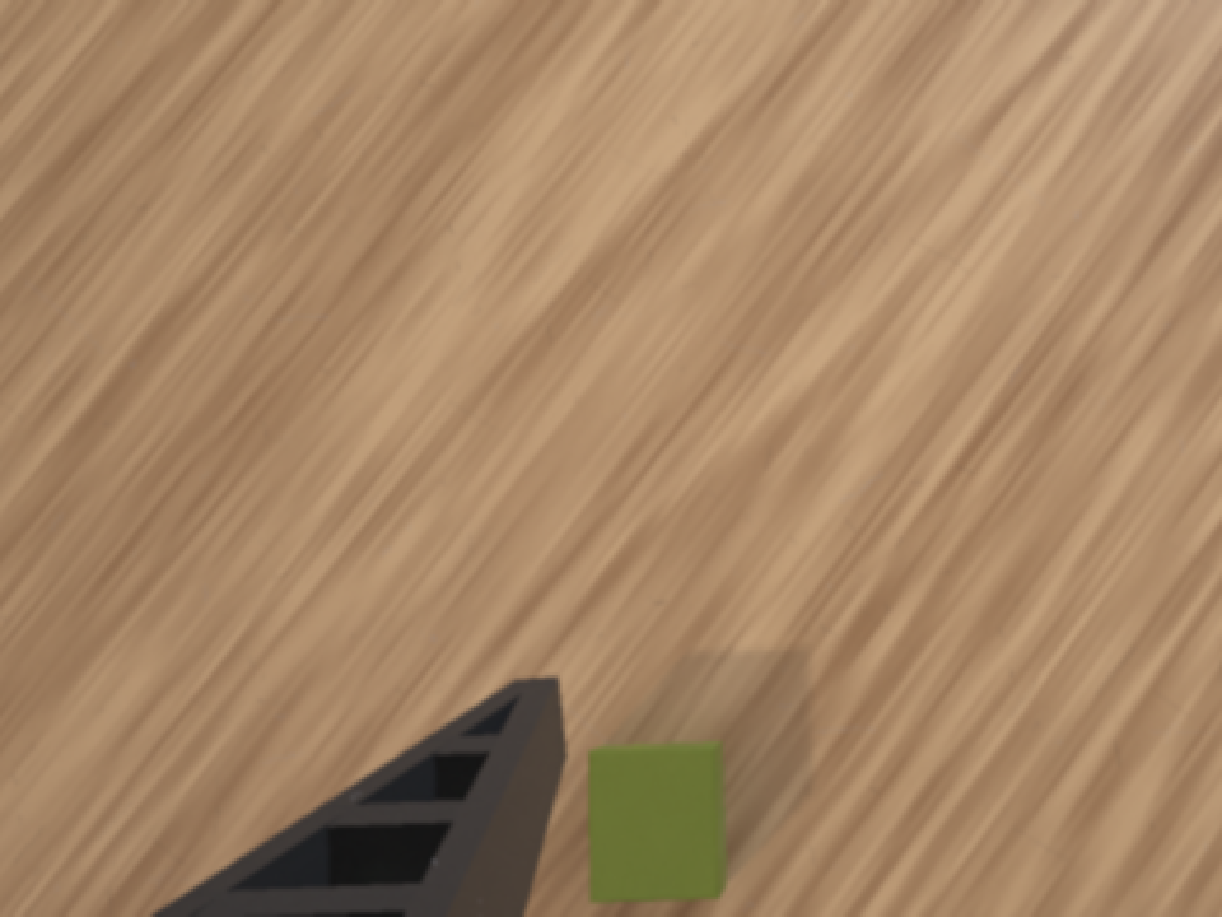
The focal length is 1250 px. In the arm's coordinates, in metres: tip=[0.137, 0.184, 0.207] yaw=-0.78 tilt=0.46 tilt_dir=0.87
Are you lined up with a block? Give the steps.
Block: at (658, 821)
Going straight down, the gripper lands at: (883, 673)
Offset right in the image: about -0.051 m
Offset up in the image: about -0.029 m
Image right, in the arm's axes = (cos(yaw), sin(yaw)) = (cos(-0.78), sin(-0.78)) = (0.711, -0.703)
Image up, in the arm's axes = (-sin(yaw), cos(yaw)) = (0.703, 0.711)
Move = offset right * image right + offset up * image up = -0.051 * (0.711, -0.703) + (-0.029) * (0.703, 0.711) = (-0.057, 0.015) m
Goal = tip + move = (0.137, 0.184) + (-0.057, 0.015) = (0.080, 0.199) m
Distance to move = sqrt((-0.057)^2 + 0.015^2) = 0.059 m
Lined up (within 0.02 m)? 0.059 >= 0.02, so no
